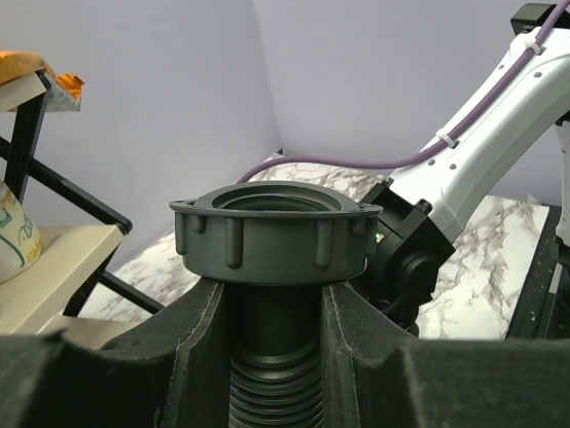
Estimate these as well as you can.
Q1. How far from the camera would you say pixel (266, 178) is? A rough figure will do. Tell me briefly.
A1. Close to 1060 millimetres.

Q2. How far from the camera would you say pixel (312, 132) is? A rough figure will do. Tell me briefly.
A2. Close to 1114 millimetres.

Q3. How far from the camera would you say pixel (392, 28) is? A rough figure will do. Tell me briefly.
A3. Close to 822 millimetres.

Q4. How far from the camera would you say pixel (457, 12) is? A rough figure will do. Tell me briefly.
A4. Close to 735 millimetres.

